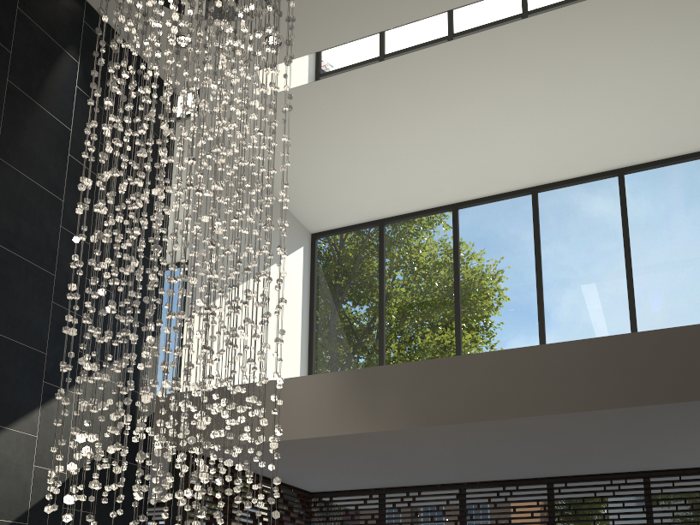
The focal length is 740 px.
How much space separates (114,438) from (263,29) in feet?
10.3

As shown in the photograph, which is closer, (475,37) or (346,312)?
(475,37)

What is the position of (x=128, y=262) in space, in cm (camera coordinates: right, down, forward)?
(-170, 1, 588)

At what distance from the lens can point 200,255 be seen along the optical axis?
683 cm

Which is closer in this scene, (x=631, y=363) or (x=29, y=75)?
(x=631, y=363)

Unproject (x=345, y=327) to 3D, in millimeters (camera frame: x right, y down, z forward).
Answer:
(-48, 732, 8452)

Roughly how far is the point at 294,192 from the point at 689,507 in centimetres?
509

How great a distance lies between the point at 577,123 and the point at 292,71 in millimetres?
2651

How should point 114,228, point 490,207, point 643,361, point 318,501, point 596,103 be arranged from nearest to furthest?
point 643,361, point 114,228, point 596,103, point 318,501, point 490,207

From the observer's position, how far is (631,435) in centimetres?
525

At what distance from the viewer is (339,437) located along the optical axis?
5392mm

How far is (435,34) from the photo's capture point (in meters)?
6.38

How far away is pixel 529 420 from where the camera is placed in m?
4.90

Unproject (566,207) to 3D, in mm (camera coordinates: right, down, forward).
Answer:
(2249, -543, 7976)

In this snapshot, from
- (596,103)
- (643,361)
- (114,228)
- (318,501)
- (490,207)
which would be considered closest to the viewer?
(643,361)

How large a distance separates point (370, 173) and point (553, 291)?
2232 millimetres

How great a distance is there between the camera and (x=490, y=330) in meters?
7.72

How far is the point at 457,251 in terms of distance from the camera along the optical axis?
8.25 m

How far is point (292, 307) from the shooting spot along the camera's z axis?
834 cm

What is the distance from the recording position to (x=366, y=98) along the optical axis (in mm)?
7046

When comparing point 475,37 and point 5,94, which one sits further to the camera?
point 475,37

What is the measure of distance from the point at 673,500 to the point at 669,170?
3.30m

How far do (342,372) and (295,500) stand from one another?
8.58 ft
